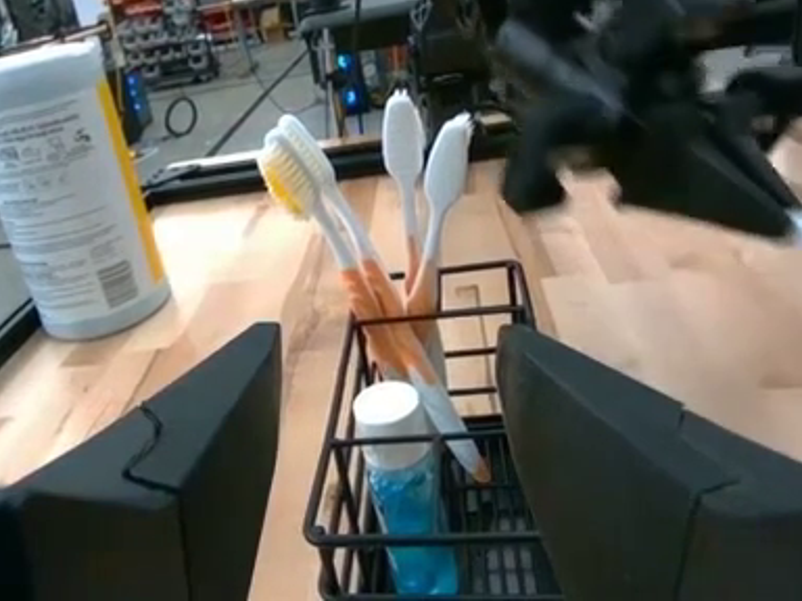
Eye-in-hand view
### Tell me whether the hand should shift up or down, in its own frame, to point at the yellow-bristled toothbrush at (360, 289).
Down.

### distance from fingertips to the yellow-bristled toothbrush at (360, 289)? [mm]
About 144mm.

